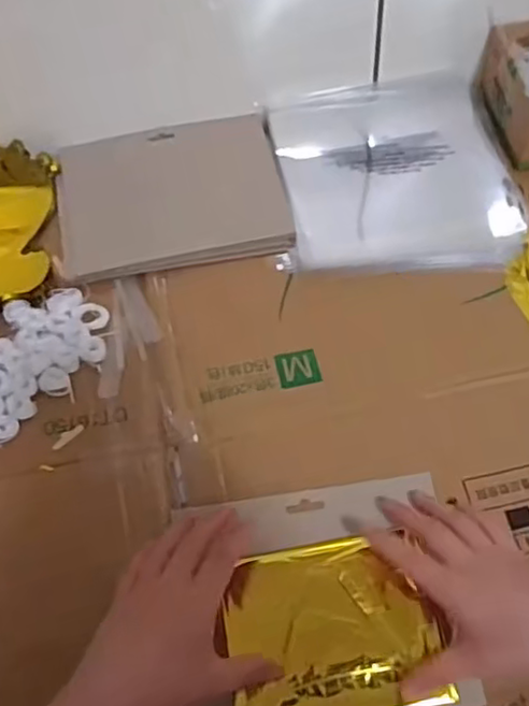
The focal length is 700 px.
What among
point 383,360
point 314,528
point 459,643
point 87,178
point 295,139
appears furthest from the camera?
point 295,139

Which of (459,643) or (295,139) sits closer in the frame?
(459,643)

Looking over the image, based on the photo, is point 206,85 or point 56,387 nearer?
point 56,387

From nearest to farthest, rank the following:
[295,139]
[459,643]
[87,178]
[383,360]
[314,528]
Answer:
[459,643]
[314,528]
[383,360]
[87,178]
[295,139]

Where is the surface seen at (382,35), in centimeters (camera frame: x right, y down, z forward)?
(11.5, -30.3, 69.4)

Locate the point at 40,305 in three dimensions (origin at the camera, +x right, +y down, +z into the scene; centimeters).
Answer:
(-18.7, -3.8, 60.9)

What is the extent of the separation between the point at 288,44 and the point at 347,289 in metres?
0.261

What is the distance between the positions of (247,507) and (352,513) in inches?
3.02

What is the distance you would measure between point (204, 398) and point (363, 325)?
0.145 metres

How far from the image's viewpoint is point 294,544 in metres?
0.496

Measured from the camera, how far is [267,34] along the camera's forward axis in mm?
688

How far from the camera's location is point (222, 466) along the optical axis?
1.736 ft

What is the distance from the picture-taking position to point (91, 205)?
675 millimetres

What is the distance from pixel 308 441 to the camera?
538mm

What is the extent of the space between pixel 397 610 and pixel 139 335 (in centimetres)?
30.2

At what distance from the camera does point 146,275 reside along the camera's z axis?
62.7cm

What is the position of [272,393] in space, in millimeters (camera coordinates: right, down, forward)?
(7, 33, 559)

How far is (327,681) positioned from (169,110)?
0.543m

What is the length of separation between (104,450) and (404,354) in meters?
0.249

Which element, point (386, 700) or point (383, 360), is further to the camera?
point (383, 360)

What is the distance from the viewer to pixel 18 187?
0.701 m

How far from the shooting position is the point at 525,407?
53.4cm

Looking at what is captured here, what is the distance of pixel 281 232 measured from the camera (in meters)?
0.644
